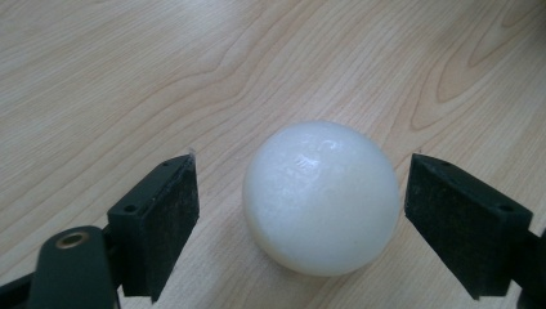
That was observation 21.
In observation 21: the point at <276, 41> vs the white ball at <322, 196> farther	The point at <276, 41>.
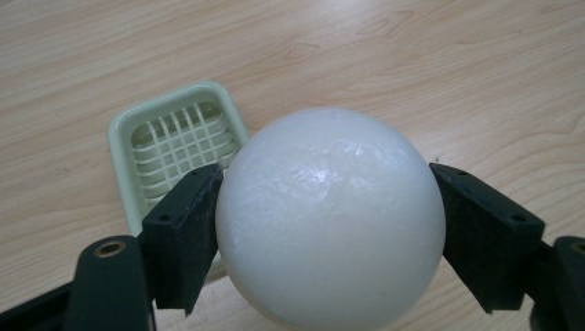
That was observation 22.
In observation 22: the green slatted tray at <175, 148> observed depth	20.7 centimeters.
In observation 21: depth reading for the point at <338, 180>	10.9 centimeters.
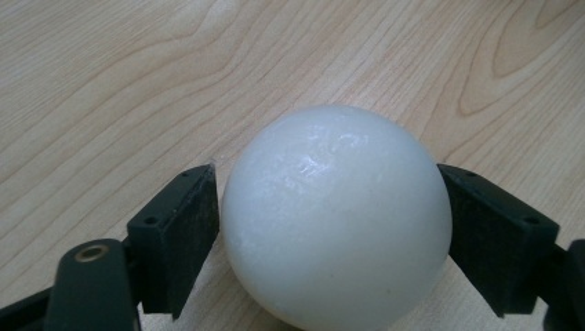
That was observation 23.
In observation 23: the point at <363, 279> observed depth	6.9 centimeters.
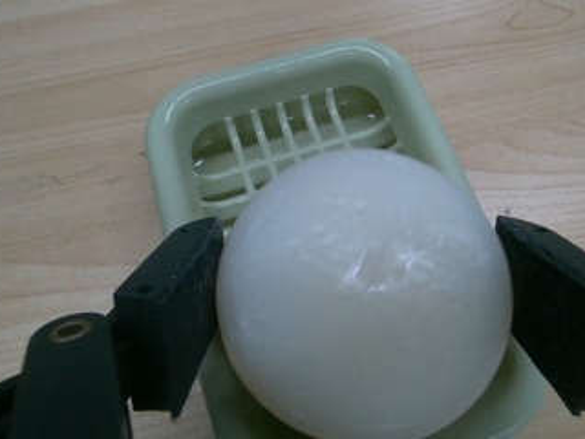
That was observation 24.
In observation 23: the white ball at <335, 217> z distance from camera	7.0 centimeters.
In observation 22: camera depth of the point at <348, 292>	7.0 centimeters.
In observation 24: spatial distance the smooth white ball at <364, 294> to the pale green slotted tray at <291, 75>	8.2 centimeters.
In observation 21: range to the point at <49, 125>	16.2 centimeters.
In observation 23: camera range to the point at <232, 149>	12.2 centimeters.
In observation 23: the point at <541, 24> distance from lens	14.6 centimeters.
